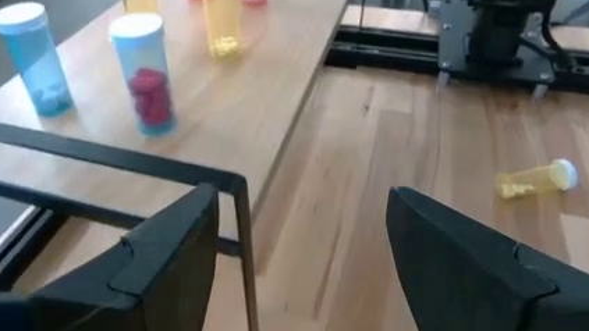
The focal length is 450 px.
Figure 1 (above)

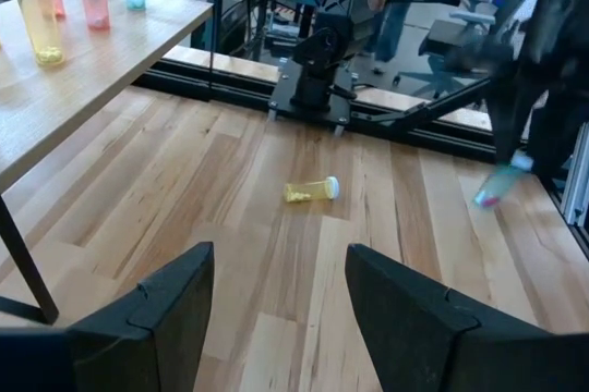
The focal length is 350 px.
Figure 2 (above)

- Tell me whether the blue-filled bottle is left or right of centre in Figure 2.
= right
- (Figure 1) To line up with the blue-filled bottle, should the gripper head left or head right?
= left
